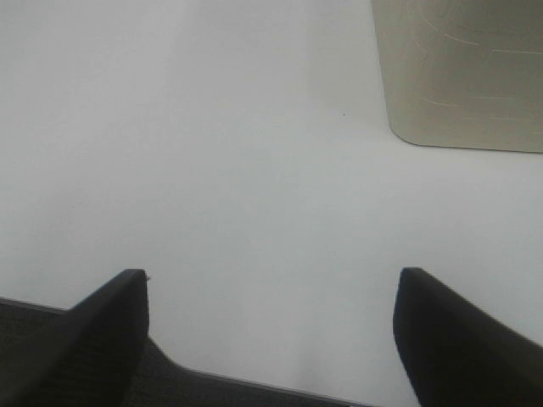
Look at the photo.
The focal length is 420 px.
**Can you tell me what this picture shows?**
It shows a mostly bare, pale flat surface with part of a beige object at the top right and two dark gripper fingers at the bottom.

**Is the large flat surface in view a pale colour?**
Yes, the flat surface is a pale whitish grey.

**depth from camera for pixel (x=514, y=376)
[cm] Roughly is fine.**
about 7 cm

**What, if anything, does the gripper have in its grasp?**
Nothing, it's empty.

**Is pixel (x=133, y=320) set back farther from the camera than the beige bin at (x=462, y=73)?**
no

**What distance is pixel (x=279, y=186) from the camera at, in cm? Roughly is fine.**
about 38 cm

